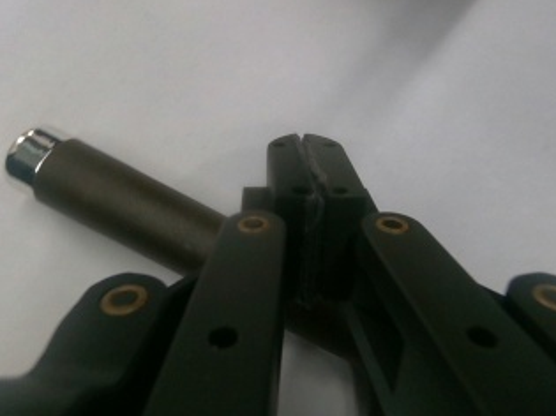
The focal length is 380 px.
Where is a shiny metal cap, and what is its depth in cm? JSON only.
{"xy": [29, 150], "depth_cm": 10.1}
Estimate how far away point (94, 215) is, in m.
0.097
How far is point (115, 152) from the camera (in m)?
0.108
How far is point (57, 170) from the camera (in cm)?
9.7
